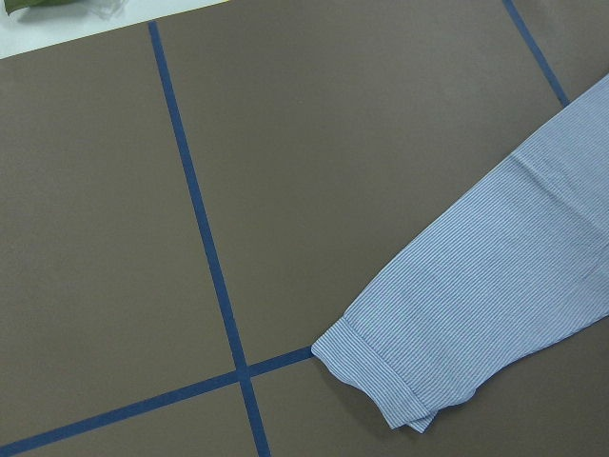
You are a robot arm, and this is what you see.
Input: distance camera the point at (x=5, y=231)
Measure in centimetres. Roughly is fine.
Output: Approx. 42 centimetres.
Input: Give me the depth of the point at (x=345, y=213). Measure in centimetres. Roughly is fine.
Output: Approx. 43 centimetres.
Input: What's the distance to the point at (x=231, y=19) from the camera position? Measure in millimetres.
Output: Approx. 499 millimetres.
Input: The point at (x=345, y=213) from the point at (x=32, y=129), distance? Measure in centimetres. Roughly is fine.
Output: Approx. 33 centimetres.
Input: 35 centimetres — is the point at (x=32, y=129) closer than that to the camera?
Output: No.
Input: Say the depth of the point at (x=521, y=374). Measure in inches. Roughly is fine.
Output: Approx. 15 inches.
